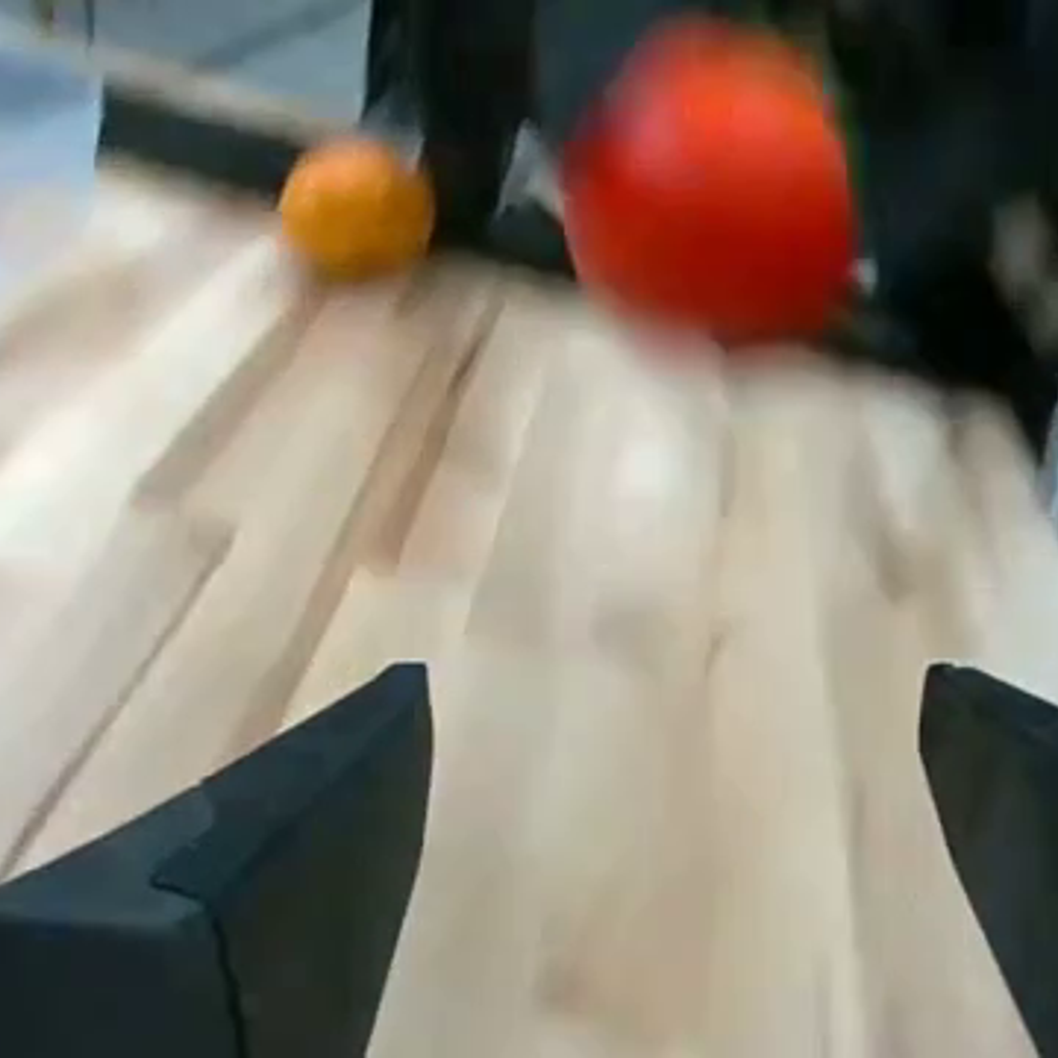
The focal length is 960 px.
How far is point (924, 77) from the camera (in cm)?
14.6
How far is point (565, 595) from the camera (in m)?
0.36
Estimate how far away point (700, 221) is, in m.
0.10
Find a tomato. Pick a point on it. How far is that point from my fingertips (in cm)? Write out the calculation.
Where the fingertips would meet: at (684, 704), depth ≈ 11.0 cm
Tomato: at (712, 177), depth ≈ 10.2 cm
Forward = object depth - fingertip depth = 10.2 - 11.0 = -0.8 cm
Right of the fingertips ≈ 0.2 cm
Down from the fingertips ≈ -5.8 cm
Distance = sqrt(forward^2 + right^2 + down^2) = sqrt((-0.8)^2 + 0.2^2 + (-5.8)^2) = 5.9 cm
